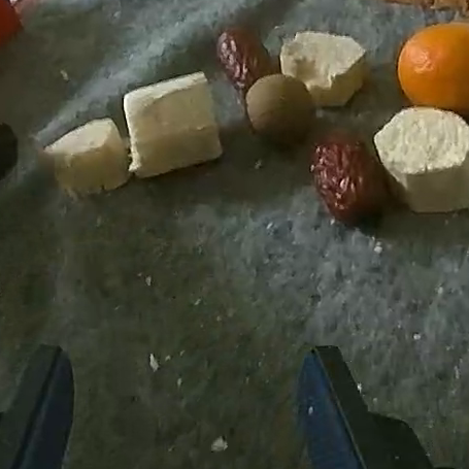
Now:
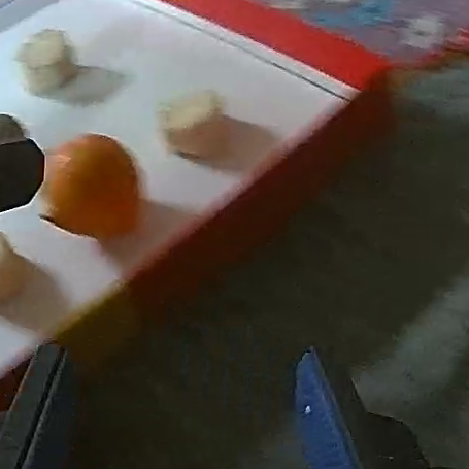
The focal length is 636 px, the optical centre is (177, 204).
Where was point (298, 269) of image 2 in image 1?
out of view
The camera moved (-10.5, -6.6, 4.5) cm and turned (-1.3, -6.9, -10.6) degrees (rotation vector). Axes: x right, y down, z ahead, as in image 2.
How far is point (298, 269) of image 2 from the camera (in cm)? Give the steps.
Match in image 1: out of view, so can't triangulate
Depth: about 20.5 cm
